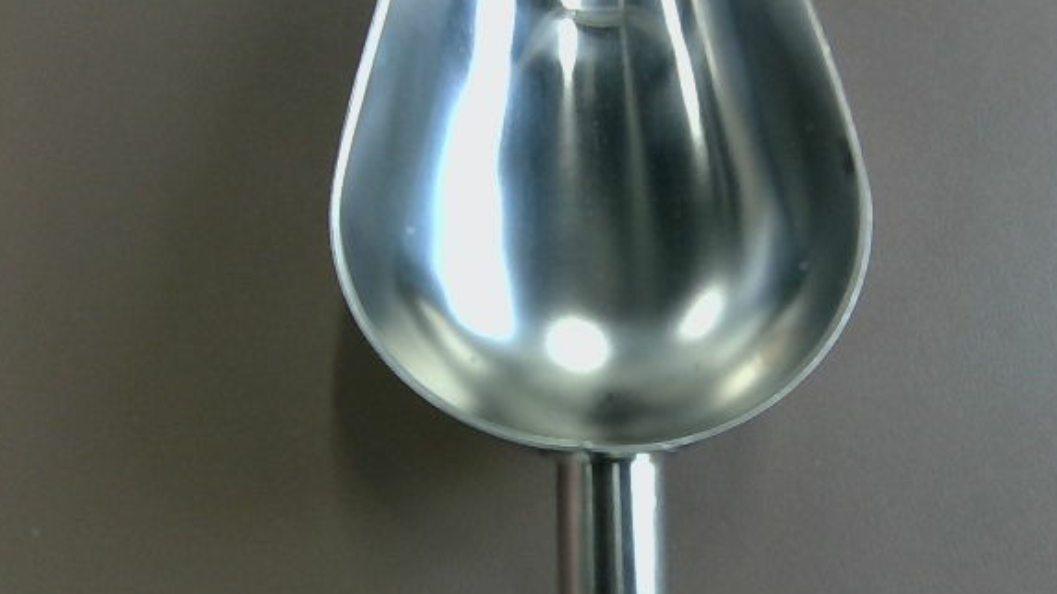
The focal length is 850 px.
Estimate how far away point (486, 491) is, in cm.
18.8
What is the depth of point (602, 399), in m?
0.150
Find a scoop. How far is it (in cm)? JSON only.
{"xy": [604, 213], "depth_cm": 17.0}
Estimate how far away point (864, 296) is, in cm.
19.6
